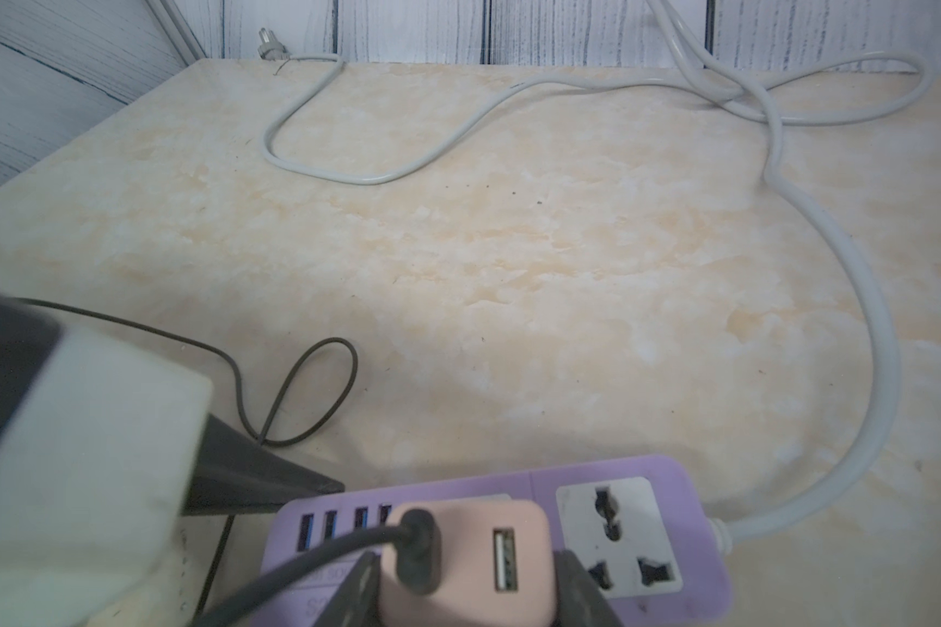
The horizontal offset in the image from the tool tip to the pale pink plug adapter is 0.005 meters right.
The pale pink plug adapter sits 0.071 meters from the camera.
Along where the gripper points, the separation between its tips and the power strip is 0.020 meters.
